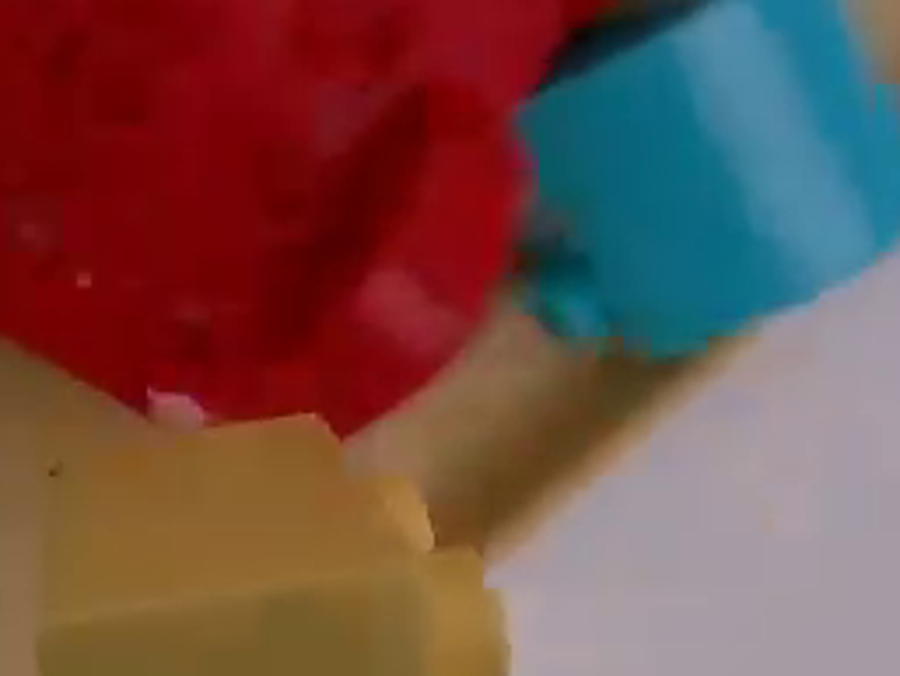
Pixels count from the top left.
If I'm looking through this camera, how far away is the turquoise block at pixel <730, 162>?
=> 127 mm.
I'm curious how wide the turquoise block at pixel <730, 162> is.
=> 36 mm.
